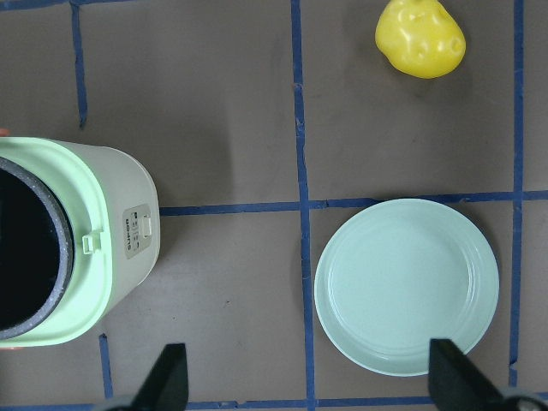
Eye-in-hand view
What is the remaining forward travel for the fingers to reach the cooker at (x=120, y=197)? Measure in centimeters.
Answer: Approx. 17.7 centimeters.
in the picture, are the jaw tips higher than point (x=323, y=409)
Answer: Yes.
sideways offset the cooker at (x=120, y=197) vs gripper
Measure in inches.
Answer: 5.6 inches left, approximately.
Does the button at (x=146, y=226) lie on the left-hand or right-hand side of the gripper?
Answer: left
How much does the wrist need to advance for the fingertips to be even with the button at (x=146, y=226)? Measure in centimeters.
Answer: Looks like 22.6 centimeters.
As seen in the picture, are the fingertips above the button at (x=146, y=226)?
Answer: No.
